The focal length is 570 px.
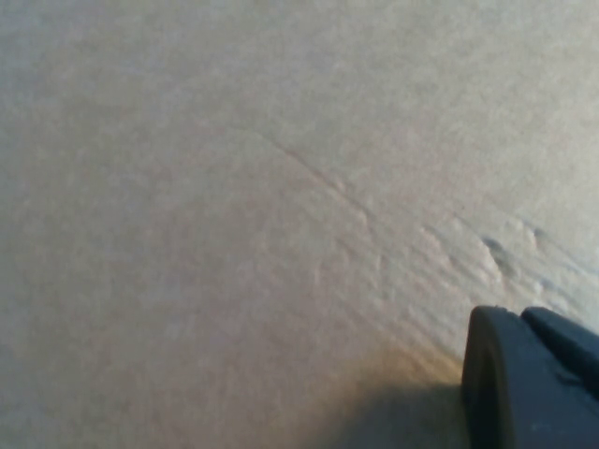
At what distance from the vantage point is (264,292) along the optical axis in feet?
0.407

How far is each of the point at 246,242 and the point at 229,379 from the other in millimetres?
32

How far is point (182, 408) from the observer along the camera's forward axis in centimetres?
10.9

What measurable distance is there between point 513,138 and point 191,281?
0.102m

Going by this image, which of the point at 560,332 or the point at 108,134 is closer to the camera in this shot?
the point at 560,332

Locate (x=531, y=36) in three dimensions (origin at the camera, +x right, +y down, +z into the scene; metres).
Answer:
(0.079, -0.065, 0.189)

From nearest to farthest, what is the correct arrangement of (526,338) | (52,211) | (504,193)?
(526,338)
(52,211)
(504,193)

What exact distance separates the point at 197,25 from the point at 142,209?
0.214 ft

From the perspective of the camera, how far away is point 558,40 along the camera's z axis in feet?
0.624

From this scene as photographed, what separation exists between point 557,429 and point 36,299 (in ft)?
0.318

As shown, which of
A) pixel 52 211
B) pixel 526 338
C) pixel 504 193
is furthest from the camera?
pixel 504 193

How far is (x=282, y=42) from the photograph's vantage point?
6.61 inches

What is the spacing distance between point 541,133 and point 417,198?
49mm

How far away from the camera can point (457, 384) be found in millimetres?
121

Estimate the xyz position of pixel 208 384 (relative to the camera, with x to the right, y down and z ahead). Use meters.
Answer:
(-0.017, 0.030, 0.112)

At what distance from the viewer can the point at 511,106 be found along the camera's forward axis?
17.1 centimetres

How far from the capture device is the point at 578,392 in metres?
0.082

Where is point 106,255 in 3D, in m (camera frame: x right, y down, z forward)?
(-0.040, 0.005, 0.123)

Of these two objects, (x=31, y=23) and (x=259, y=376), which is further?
(x=31, y=23)

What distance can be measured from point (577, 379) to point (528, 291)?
5.5cm

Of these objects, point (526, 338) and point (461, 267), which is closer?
point (526, 338)

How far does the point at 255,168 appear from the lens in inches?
5.57

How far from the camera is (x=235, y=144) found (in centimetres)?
14.4
